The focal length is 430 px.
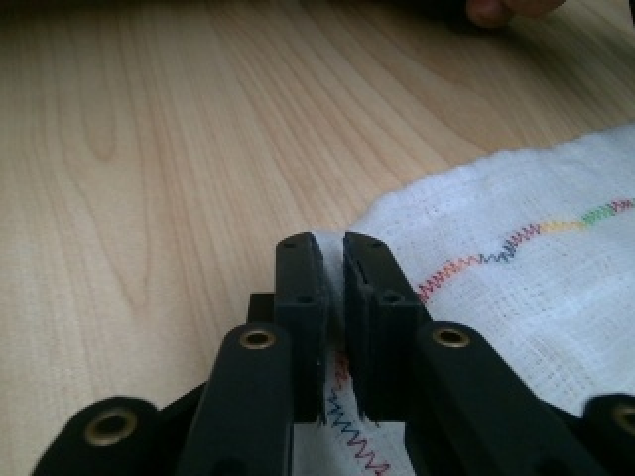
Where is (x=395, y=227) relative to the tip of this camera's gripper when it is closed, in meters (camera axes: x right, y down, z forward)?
(0.020, -0.010, 0.013)

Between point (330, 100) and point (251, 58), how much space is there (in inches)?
1.30

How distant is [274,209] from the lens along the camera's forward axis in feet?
0.41

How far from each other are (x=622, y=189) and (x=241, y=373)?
149 millimetres

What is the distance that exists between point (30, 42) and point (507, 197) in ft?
0.54

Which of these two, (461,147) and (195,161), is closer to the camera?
(195,161)

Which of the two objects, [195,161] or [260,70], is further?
[260,70]

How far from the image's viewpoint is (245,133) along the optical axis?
136mm

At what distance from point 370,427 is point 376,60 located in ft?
0.43

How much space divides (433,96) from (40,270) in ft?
0.45

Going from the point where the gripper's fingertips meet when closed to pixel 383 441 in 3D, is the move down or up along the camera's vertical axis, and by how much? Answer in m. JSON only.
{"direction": "down", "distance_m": 0.033}

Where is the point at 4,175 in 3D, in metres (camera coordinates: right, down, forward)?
(-0.087, -0.017, 0.115)

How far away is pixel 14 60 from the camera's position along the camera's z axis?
134 mm

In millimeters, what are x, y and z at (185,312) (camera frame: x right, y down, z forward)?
(-33, 19, 106)

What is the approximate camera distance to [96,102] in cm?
13.2

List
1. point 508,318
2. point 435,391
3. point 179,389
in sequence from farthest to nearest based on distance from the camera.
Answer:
point 508,318, point 179,389, point 435,391

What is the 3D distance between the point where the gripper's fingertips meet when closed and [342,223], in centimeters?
1.8

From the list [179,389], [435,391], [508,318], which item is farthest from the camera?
[508,318]

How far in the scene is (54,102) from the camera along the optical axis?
0.425 feet

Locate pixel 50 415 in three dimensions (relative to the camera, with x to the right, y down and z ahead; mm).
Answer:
(-58, 39, 90)

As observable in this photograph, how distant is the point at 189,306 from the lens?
10.7 cm

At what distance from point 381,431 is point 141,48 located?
0.14 m

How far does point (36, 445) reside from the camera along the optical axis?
0.09 meters

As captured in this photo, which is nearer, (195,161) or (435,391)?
(435,391)

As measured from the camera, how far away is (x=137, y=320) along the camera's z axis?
103 mm

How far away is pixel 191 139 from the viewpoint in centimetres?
13.1

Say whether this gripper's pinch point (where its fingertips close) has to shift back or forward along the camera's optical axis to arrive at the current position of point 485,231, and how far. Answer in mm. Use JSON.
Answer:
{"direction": "forward", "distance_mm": 20}
